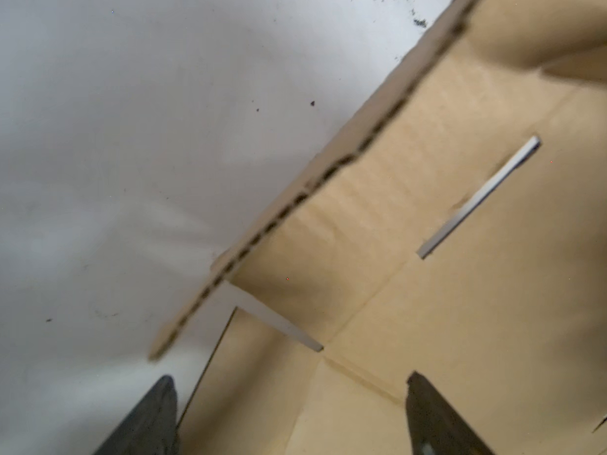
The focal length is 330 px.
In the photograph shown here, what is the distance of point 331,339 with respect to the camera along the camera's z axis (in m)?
0.142

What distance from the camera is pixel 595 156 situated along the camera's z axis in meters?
0.127

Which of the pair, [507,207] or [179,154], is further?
[179,154]

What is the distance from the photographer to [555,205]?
0.441 ft

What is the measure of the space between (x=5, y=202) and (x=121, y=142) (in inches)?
2.03

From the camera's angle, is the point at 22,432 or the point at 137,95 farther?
the point at 137,95

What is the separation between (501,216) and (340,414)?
107 millimetres

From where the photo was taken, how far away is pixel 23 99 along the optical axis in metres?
0.138

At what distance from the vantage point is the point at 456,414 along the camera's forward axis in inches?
3.18

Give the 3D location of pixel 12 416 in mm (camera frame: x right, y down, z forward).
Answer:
(-106, 63, 121)

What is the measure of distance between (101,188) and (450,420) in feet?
0.511

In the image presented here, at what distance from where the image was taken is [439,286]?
141 millimetres

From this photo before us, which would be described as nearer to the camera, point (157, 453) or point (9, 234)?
point (157, 453)

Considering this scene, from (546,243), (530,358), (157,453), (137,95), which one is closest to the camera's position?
(157,453)

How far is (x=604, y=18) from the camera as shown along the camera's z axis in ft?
0.310

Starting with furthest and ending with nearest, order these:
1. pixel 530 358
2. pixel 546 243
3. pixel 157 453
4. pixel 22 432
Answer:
1. pixel 530 358
2. pixel 546 243
3. pixel 22 432
4. pixel 157 453

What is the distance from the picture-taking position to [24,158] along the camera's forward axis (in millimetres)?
135

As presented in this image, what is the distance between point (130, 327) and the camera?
148 mm

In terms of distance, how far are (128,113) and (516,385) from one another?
254mm

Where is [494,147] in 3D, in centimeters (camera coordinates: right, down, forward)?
(6.1, -2.4, 10.8)

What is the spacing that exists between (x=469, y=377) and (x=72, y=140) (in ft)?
0.733

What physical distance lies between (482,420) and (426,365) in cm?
7.6

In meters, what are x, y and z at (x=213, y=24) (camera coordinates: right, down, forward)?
(-0.058, -0.123, 0.203)
